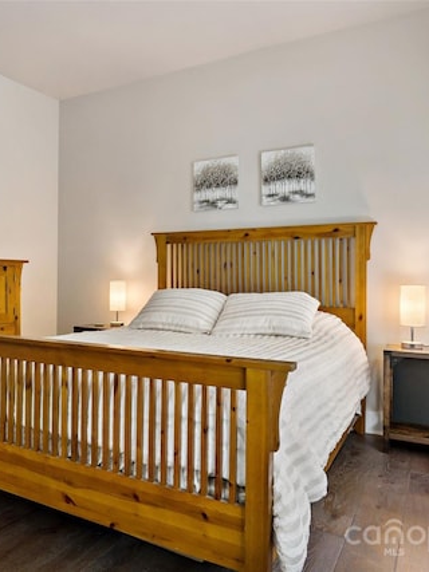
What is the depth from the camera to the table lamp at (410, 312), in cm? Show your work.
Opposite edges: (412, 284), (412, 348)
Physical span across the view ≈ 39.7 cm
Apparent span = 348 − 284 = 64 px
Focal length ≈ 480 px
Depth = focal length × physical span ÷ apparent span = 480 × 39.7 ÷ 64 = 297.8 cm
